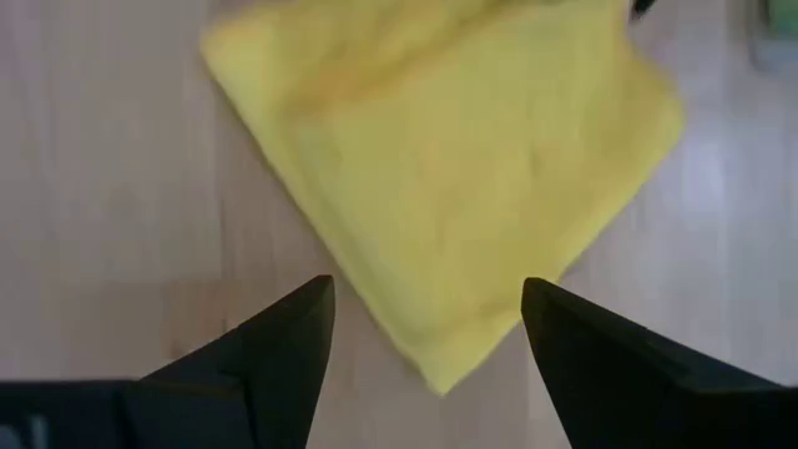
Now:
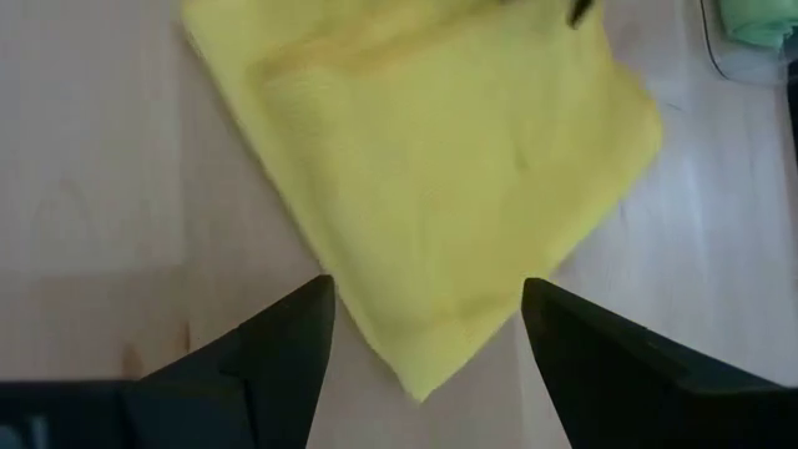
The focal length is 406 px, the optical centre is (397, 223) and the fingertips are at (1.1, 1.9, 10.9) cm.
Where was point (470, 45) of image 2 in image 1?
[483, 54]
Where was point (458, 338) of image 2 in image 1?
[475, 333]
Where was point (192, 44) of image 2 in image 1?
[218, 82]
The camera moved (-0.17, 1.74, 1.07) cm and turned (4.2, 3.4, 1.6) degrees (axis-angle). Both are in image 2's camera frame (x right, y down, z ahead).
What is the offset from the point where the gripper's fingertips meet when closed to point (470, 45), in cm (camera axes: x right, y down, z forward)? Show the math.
Same point in image 1: (483, 54)
Lens distortion: small
Corrected for the turn = (483, 54) rotated by (-4.2, -3.4, -1.6) degrees = (452, 88)
Disparity in y = 88 - 45 = 43 px
Pixels from centre = 88 - 223 = -135 px
Depth = (focal length * move down - pixels from centre * move ahead) / disparity = (406 * 1.74 - (-135) * 1.07) / 43 = (706.44 - (-144.45)) / 43 = 850.89 / 43 = 19.8 cm
Right of the camera = (x - centre x) * depth / focal length = (470 - 397) * 19.8 / 406 = 3.6 cm
Down from the camera = (y - centre y) * depth / focal length = (45 - 223) * 19.8 / 406 = -8.7 cm
From the fingertips = (right, down, depth) - fingertips = (3.6, -8.7, 19.8) - (1.1, 1.9, 10.9) = (2.5, -10.6, 8.9) cm
Would the fingertips close on that exact spot? no
